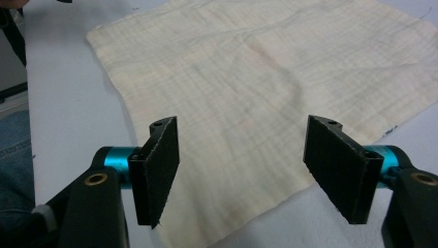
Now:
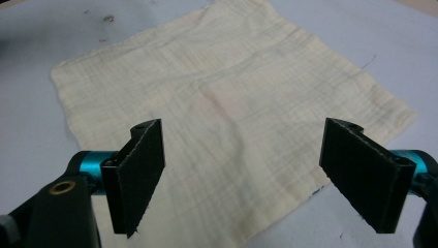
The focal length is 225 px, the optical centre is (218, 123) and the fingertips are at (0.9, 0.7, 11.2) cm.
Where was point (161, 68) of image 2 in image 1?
[200, 28]
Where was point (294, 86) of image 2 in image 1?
[346, 37]
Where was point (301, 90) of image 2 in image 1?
[353, 40]
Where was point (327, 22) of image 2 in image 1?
out of view
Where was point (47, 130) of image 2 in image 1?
[86, 84]
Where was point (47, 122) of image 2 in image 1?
[86, 77]
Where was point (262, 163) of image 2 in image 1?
[324, 105]
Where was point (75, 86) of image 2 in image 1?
[113, 45]
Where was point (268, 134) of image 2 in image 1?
[324, 80]
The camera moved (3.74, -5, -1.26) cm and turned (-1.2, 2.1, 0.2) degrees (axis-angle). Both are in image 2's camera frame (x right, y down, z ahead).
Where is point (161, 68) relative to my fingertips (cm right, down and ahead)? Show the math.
Match in image 1: (200, 28)
Lens distortion: small
Without the rotation = (200, 28) rotated by (1.2, -2.1, -0.2) degrees = (191, 22)
Shift in y = 22 − 68 = -46 px
Pixels from centre = 22 − 123 = -101 px
Depth = (focal length × move down − pixels from centre × move ahead) / shift = (225 × (-5) − (-101) × (-1.26)) / (-46) = (-1125 − 127.26) / (-46) = -1252.26 / (-46) = 27.2 cm
Right of the camera = (x − centre x) × depth / focal length = (161 − 218) × 27.2 / 225 = -6.9 cm
Down from the camera = (y − centre y) × depth / focal length = (68 − 123) × 27.2 / 225 = -6.6 cm
Offset = (right, down, depth) − fingertips = (-6.9, -6.6, 27.2) − (0.9, 0.7, 11.2) = (-7.8, -7.3, 16.0) cm
Between the fingers? no
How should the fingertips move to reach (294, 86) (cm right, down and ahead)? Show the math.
Match in image 1: (346, 37)
Lens distortion: small
Without the rotation = (346, 37) rotated by (1.2, -2.1, -0.2) degrees = (336, 33)
Shift in y = 33 − 86 = -53 px
Pixels from centre = 33 − 123 = -90 px
Depth = (focal length × move down − pixels from centre × move ahead) / shift = (225 × (-5) − (-90) × (-1.26)) / (-53) = (-1125 − 113.4) / (-53) = -1238.4 / (-53) = 23.4 cm
Right of the camera = (x − centre x) × depth / focal length = (294 − 218) × 23.4 / 225 = 7.9 cm
Down from the camera = (y − centre y) × depth / focal length = (86 − 123) × 23.4 / 225 = -3.8 cm
Offset = (right, down, depth) − fingertips = (7.9, -3.8, 23.4) − (0.9, 0.7, 11.2) = (7.0, -4.5, 12.2) cm
Between the fingers? no
